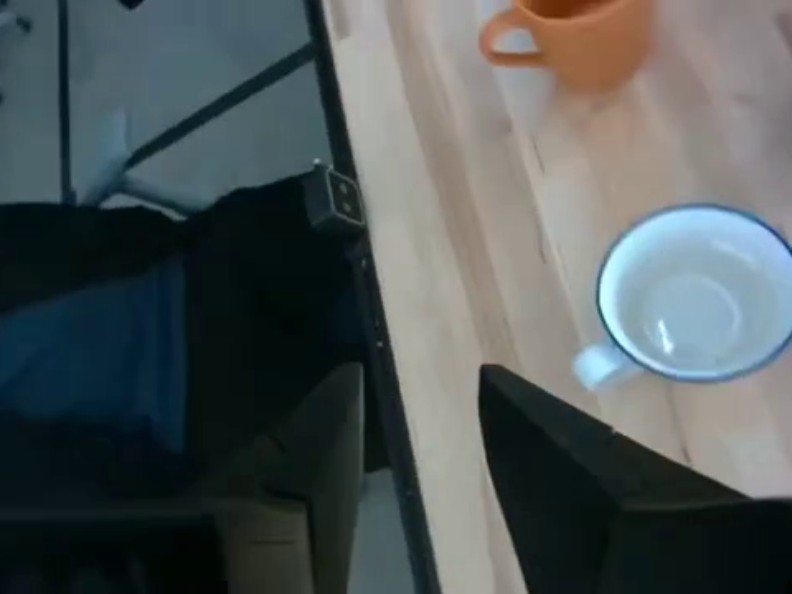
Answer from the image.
Query: Determine whether the orange mug located at [593, 33] is within 17 centimetres of the end-effector fingertips.
a) No
b) Yes
Result: a
Query: so is the white mug located at [703, 286] left of the tool tip or what
a) No
b) Yes
Result: a
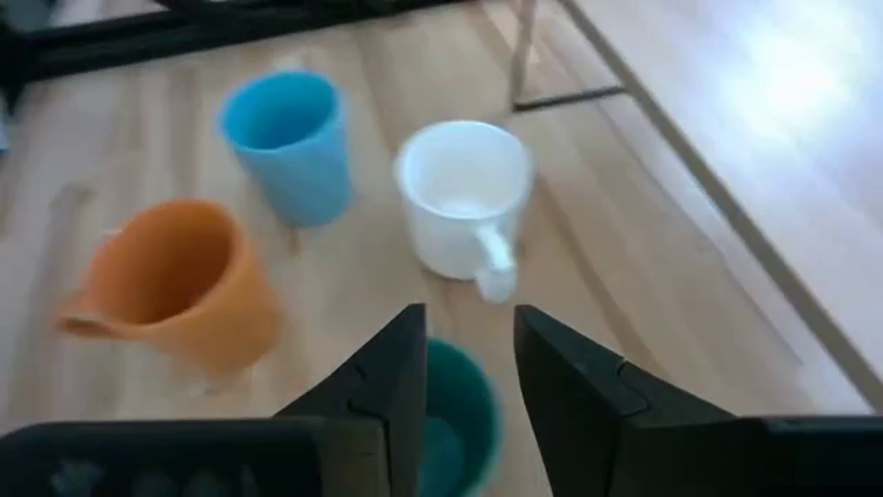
Query: Determine whether the blue mug located at [283, 126] is within 13 centimetres of the end-effector fingertips.
a) Yes
b) No
Result: b
Query: so is the orange mug located at [175, 291] left of the tool tip or what
a) Yes
b) No
Result: a
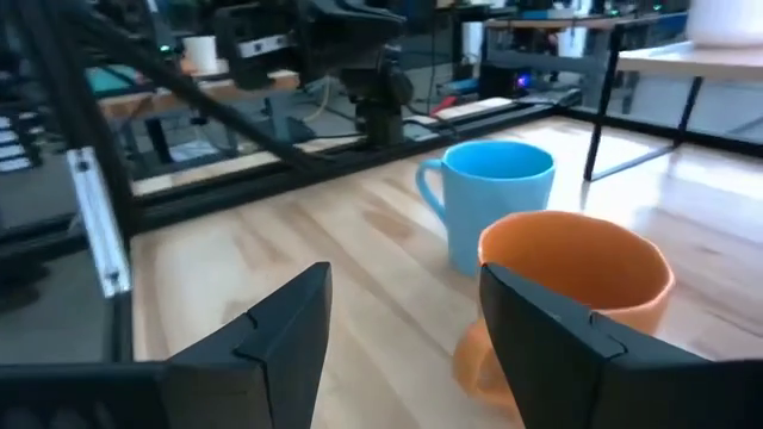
Query: Determine whether the orange mug located at [565, 249] is within 30 centimetres of the end-effector fingertips.
a) Yes
b) No
Result: a
Query: so is the blue mug located at [494, 194] left of the tool tip or what
a) Yes
b) No
Result: b
